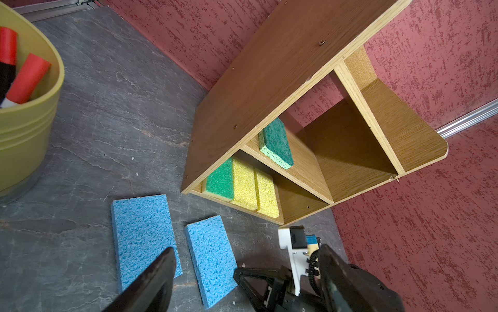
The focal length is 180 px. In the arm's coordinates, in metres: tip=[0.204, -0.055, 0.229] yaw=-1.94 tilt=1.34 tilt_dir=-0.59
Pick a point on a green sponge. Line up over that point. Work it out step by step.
Green sponge: at (274, 143)
Spot straight below the gripper: (114, 307)
Offset right in the picture ≈ 0.100 m
Offset up in the picture ≈ 0.193 m
Picture right, in the arm's axes = (cos(yaw), sin(yaw)) = (cos(-1.94), sin(-1.94)) = (-0.361, -0.933)
Picture up, in the arm's axes = (-sin(yaw), cos(yaw)) = (0.933, -0.361)
Move = offset right × picture right + offset up × picture up = 0.100 × (-0.361, -0.933) + 0.193 × (0.933, -0.361) = (0.144, -0.163) m
New position = tip + move = (0.204, -0.055) + (0.144, -0.163) = (0.348, -0.218) m
Length of the move = √(0.144² + (-0.163)²) = 0.217 m
Lined up already (within 0.02 m)? 0.217 ≥ 0.02, so no
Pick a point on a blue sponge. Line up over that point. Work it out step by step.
Blue sponge: at (142, 228)
Spot straight below the gripper: (114, 307)
Offset right in the picture ≈ -0.006 m, after correcting for the viewing angle (in raw pixels, the point is right of the landing spot)
Offset up in the picture ≈ 0.083 m
Picture right, in the arm's axes = (cos(yaw), sin(yaw)) = (cos(-1.94), sin(-1.94)) = (-0.361, -0.933)
Picture up, in the arm's axes = (-sin(yaw), cos(yaw)) = (0.933, -0.361)
Move = offset right × picture right + offset up × picture up = -0.006 × (-0.361, -0.933) + 0.083 × (0.933, -0.361) = (0.080, -0.024) m
New position = tip + move = (0.204, -0.055) + (0.080, -0.024) = (0.284, -0.079) m
Length of the move = √(0.080² + (-0.024)²) = 0.084 m
Lined up already (within 0.02 m)? 0.084 ≥ 0.02, so no
